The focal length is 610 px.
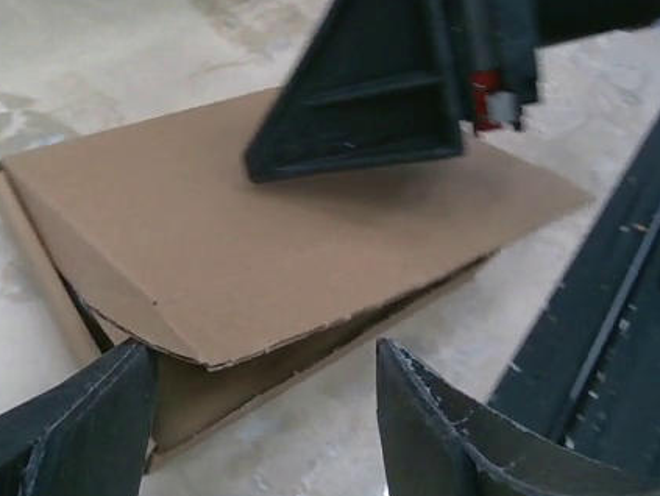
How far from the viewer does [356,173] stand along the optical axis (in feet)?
0.817

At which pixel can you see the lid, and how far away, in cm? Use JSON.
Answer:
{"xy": [258, 222], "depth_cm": 21.5}

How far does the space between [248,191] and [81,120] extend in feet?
0.438

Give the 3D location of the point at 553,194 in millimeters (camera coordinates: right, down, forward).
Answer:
(96, -23, 268)

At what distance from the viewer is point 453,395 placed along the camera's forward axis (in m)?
0.105

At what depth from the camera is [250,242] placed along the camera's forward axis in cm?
20.5

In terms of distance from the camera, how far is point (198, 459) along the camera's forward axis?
0.233 metres

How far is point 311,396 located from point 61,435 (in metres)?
0.185

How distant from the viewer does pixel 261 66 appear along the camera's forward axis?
377 mm

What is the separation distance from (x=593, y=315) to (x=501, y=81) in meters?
0.208

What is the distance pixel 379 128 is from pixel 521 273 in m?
0.179

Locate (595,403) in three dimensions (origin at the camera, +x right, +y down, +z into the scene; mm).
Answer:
(132, 77, 308)

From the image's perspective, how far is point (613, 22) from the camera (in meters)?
0.190

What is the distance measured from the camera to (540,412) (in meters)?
0.298

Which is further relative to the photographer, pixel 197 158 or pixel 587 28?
pixel 197 158

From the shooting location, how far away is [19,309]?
9.55 inches

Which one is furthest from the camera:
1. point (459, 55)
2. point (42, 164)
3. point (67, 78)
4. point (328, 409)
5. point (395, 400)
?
point (67, 78)

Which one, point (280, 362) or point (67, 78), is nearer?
point (280, 362)
